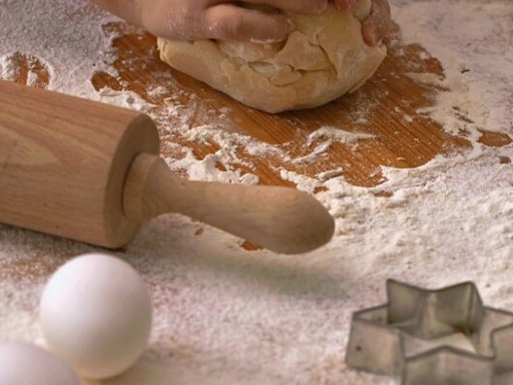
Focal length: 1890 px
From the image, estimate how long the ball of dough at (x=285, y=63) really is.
About 4.4 in
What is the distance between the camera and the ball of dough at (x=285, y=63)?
About 38.0 in
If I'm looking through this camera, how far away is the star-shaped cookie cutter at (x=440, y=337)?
About 32.1 in
